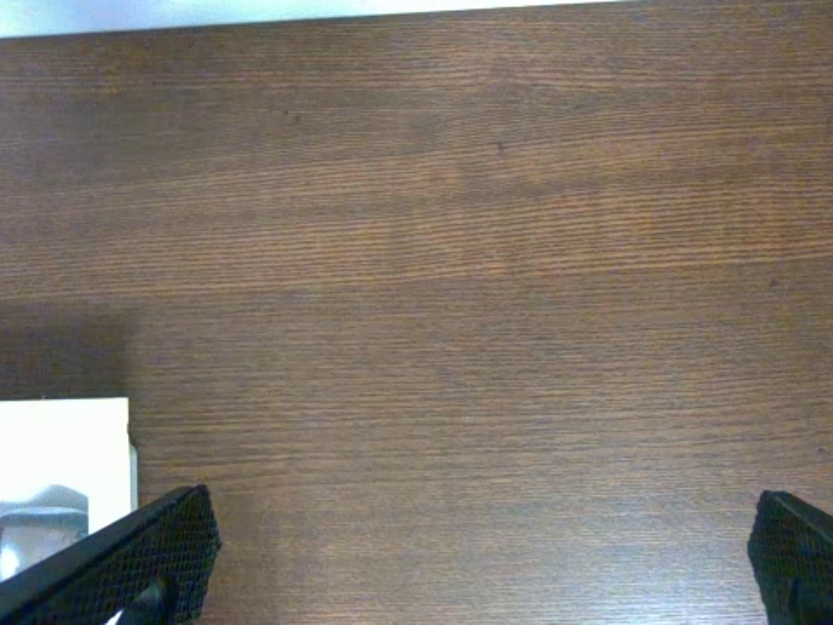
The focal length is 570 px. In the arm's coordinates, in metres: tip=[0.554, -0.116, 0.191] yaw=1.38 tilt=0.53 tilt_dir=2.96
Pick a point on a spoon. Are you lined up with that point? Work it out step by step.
Spoon: pixel (28, 532)
Where the gripper would land: (480, 415)
Gap right in the image ≈ -0.229 m
Gap up in the image ≈ -0.060 m
Image right, in the arm's axes = (cos(yaw), sin(yaw)) = (cos(1.38), sin(1.38)) = (0.190, 0.982)
Image up, in the arm's axes = (-sin(yaw), cos(yaw)) = (-0.982, 0.190)
Move = gap right × image right + gap up × image up = -0.229 × (0.190, 0.982) + (-0.060) × (-0.982, 0.190) = (0.015, -0.236) m
New position = tip + move = (0.554, -0.116) + (0.015, -0.236) = (0.569, -0.352) m
Length of the move = √(0.015² + (-0.236)²) = 0.236 m
Lined up (within 0.02 m)? 0.236 ≥ 0.02, so no
